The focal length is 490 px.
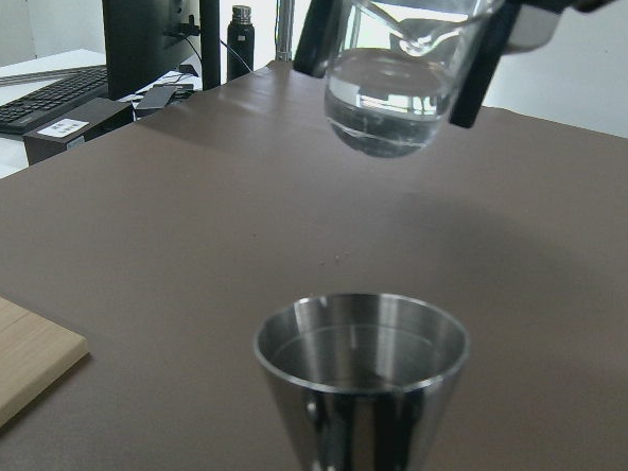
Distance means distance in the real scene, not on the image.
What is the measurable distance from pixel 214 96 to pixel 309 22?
2.973 ft

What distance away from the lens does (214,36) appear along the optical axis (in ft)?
3.34

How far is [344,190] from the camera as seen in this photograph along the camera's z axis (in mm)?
725

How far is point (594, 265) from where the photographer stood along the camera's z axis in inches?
24.64

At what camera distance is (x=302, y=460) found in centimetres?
24.2

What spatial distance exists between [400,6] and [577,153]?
976 mm

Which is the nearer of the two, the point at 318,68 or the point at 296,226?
the point at 318,68

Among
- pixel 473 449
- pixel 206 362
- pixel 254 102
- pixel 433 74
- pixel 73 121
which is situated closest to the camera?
pixel 433 74

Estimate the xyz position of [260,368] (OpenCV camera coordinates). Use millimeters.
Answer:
(-46, 115, 427)

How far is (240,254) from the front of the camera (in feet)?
1.85

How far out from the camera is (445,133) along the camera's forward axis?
0.98 metres

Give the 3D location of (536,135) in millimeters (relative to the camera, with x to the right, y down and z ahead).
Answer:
(467, -211, 1034)

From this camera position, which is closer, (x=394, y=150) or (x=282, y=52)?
(x=394, y=150)

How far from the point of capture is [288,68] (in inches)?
49.27

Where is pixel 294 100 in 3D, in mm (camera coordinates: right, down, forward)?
(-41, -286, 1042)

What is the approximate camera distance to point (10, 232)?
0.55 m

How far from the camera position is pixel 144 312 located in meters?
0.47

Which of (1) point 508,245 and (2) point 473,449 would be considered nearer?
(2) point 473,449

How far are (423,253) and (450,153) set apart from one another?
1.151 feet

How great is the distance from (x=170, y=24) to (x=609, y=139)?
95.1 centimetres

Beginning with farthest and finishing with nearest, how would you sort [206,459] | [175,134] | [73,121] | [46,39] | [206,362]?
[46,39], [73,121], [175,134], [206,362], [206,459]

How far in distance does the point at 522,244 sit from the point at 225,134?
0.51 meters

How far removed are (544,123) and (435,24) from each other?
1.10m
